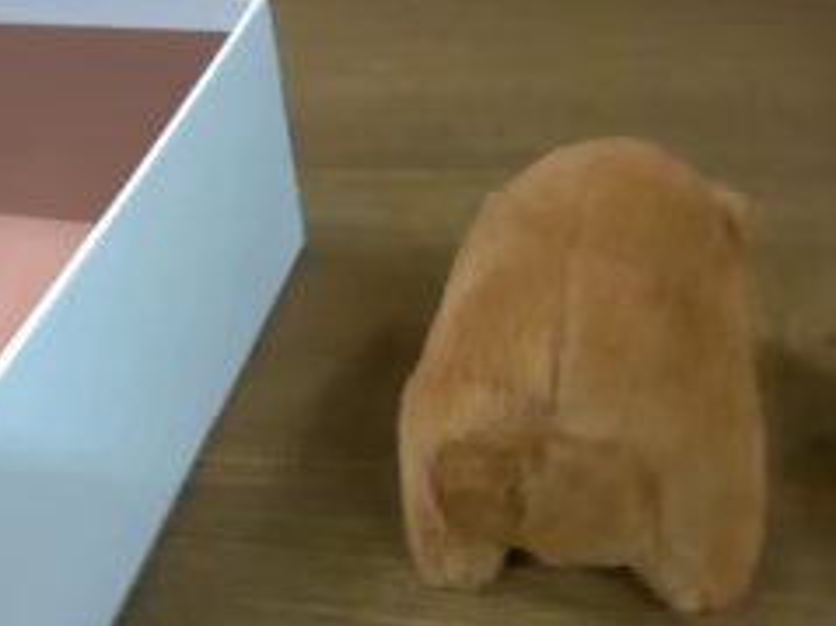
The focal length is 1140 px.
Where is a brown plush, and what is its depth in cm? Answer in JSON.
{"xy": [582, 414], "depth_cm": 22.8}
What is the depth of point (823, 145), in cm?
39.8
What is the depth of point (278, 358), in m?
0.35
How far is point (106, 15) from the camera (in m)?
0.35
